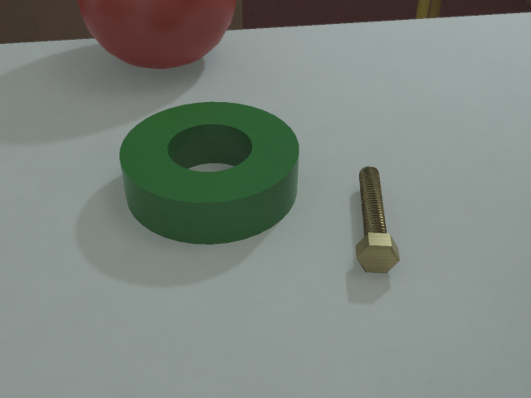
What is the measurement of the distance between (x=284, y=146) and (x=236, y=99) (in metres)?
0.074

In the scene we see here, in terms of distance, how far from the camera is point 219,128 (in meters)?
0.251

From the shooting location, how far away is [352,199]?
0.244m

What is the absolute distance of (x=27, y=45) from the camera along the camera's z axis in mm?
349

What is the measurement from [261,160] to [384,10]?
2360 mm

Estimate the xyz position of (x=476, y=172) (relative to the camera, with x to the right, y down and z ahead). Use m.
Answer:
(0.086, -0.011, 0.258)

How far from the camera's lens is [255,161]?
23.0cm

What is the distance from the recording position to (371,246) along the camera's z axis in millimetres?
205

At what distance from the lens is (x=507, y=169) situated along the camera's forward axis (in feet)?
0.852

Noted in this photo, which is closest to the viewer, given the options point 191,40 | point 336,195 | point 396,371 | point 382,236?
point 396,371

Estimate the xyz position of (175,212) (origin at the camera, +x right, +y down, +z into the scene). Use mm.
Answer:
(-31, 5, 216)

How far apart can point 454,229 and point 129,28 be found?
6.61 inches

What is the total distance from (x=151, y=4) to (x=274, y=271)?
0.140 meters

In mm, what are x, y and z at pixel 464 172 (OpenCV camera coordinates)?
(81, -11, 258)

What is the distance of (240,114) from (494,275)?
114 mm

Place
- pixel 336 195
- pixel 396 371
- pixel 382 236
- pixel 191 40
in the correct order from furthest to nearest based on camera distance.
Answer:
pixel 191 40
pixel 336 195
pixel 382 236
pixel 396 371

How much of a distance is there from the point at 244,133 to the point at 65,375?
0.365 ft

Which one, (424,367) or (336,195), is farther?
(336,195)

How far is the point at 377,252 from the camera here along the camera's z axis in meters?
0.206

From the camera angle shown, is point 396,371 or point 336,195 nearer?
point 396,371

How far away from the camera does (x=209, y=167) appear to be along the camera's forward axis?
0.853ft

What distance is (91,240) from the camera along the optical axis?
0.224m

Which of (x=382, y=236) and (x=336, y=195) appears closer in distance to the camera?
(x=382, y=236)
